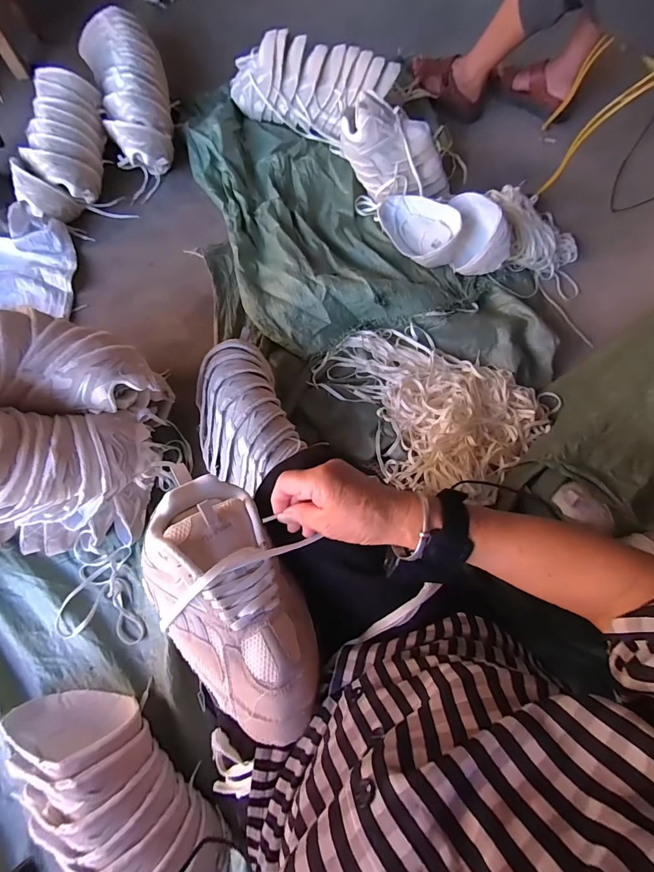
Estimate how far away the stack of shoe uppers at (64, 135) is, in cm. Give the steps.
Opposite edges: (78, 75), (43, 216)
True size: about 37.2 cm
Apparent size = sqrt((78 - 43)^2 + (216 - 75)^2) = 145 px
Focal length: about 360 px
Depth = focal length * true size / apparent size = 360 * 37.2 / 145 = 92.4 cm
